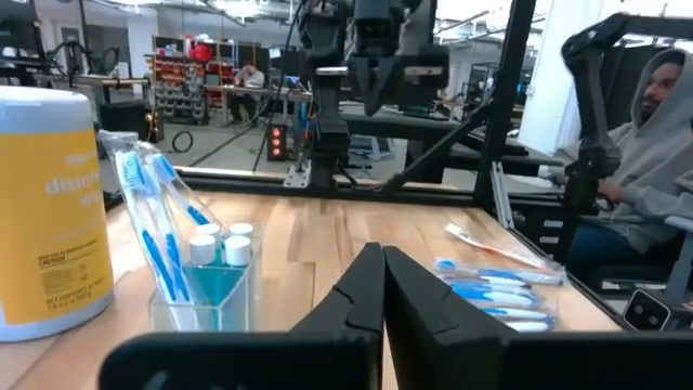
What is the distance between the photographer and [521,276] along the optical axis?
1.680ft

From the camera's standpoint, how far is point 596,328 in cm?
41.2

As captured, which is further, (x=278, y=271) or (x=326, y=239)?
(x=326, y=239)

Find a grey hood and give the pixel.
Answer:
(650, 163)

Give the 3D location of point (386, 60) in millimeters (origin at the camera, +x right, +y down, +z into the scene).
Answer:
(46, -174, 440)

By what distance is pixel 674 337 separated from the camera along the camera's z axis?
1.38 inches

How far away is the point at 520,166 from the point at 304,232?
786 mm

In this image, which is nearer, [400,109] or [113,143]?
[113,143]

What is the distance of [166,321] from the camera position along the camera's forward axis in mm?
286

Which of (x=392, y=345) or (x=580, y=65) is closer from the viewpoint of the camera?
(x=392, y=345)

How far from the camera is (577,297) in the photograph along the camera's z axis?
471 mm

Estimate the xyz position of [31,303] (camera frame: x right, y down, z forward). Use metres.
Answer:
(-0.283, 0.094, 0.309)

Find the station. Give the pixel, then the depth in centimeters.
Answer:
(200, 275), 31.8 centimeters

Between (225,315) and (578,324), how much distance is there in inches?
15.61

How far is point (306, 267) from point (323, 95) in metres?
0.357

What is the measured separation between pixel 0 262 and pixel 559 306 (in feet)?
1.932

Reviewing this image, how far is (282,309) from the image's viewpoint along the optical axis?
0.398m

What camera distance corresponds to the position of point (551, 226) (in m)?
0.857

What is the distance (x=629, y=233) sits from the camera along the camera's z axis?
4.458 ft
